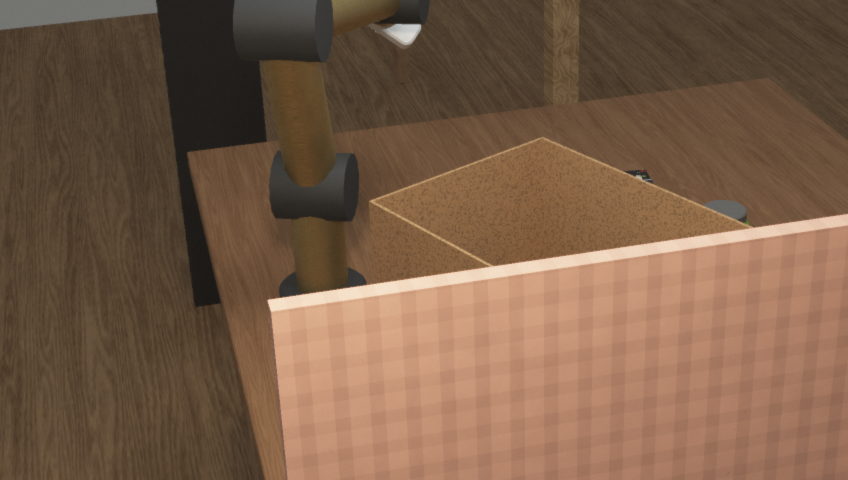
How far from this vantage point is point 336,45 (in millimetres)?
5811

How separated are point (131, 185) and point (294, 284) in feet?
9.01

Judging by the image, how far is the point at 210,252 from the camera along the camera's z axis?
227.8cm

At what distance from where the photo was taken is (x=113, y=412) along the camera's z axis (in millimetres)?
3563

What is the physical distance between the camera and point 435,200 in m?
1.96

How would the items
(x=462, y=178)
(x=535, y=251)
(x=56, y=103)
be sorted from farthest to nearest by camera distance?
(x=56, y=103) → (x=535, y=251) → (x=462, y=178)

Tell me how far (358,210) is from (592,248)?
1.567ft

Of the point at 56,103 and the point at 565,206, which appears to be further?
the point at 56,103

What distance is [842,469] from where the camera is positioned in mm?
1419

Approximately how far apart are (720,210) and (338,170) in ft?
1.71

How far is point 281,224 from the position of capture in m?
2.34

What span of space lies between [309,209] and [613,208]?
0.41m

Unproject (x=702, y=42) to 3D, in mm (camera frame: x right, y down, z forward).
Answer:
(1070, -758, 5683)

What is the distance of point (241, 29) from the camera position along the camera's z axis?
179.0 cm

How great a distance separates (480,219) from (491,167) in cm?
7.5

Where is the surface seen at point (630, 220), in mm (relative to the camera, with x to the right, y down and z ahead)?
(273, -26, 1956)

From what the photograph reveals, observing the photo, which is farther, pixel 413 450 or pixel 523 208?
pixel 523 208

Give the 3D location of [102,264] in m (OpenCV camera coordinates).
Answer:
(-0.922, 0.070, 4.245)

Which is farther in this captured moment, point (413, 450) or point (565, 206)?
point (565, 206)

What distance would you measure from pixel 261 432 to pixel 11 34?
4635 mm

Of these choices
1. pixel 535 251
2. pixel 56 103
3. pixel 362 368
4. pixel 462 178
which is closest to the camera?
pixel 362 368

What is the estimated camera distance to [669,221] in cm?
189.7

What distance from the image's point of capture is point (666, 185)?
2.41m
